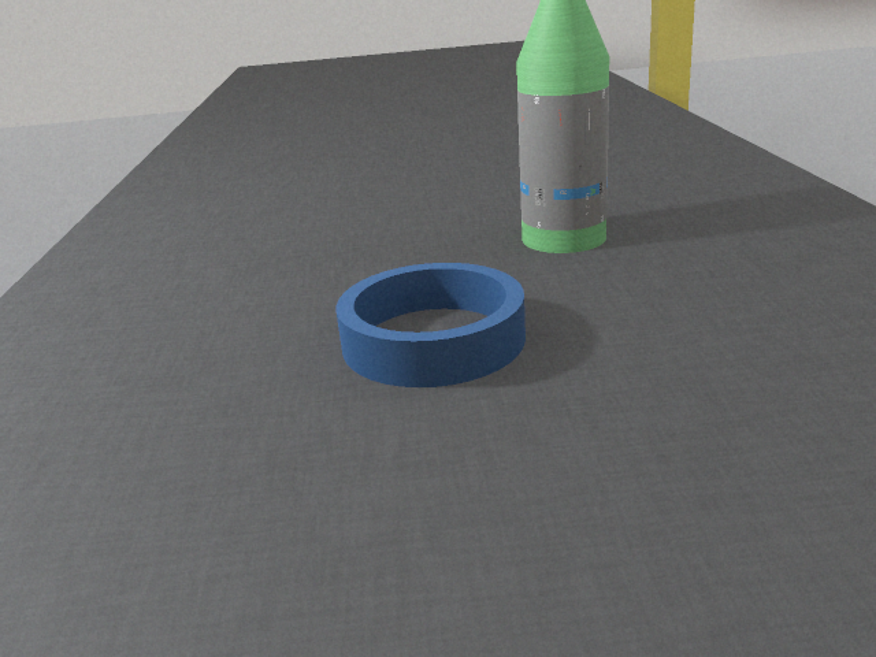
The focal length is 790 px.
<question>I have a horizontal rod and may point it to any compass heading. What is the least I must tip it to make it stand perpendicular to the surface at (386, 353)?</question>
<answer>~0 degrees</answer>
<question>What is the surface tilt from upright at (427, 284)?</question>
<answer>~0 degrees</answer>
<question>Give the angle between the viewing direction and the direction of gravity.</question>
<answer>~64 degrees</answer>
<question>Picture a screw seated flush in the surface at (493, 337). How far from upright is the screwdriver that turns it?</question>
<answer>~90 degrees</answer>
